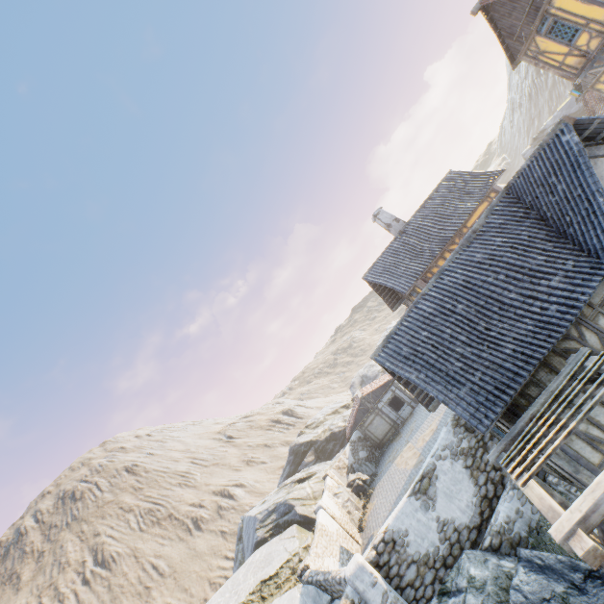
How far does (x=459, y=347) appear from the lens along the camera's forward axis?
8833 millimetres

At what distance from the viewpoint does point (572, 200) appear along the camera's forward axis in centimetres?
830

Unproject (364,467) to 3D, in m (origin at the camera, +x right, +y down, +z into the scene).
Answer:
(5.45, 14.49, 26.86)

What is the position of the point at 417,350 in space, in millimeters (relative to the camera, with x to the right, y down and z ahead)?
(3579, 1494, 9479)

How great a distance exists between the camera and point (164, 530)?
5037 cm

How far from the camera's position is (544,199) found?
9.31 meters

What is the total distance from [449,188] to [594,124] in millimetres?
13815

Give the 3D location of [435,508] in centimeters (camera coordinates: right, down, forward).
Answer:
(414, 640, 954)

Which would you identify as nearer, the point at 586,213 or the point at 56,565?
the point at 586,213

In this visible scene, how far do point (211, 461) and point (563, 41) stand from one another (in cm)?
7570

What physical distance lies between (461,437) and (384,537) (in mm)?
4012

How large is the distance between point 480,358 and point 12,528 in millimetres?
103212

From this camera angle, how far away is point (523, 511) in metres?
8.82

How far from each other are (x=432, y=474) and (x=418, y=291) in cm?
1200

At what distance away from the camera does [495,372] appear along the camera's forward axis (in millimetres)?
7782

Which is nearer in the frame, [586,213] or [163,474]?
[586,213]

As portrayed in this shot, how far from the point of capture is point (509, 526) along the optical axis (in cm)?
868

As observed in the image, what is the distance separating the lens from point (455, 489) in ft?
32.0

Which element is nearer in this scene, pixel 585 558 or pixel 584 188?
pixel 585 558

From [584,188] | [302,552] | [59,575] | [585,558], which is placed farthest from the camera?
[59,575]

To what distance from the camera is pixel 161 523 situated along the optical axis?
51.9m

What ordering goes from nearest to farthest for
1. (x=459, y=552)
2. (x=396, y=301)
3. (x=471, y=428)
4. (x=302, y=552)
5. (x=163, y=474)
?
1. (x=459, y=552)
2. (x=471, y=428)
3. (x=302, y=552)
4. (x=396, y=301)
5. (x=163, y=474)

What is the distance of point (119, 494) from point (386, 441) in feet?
202
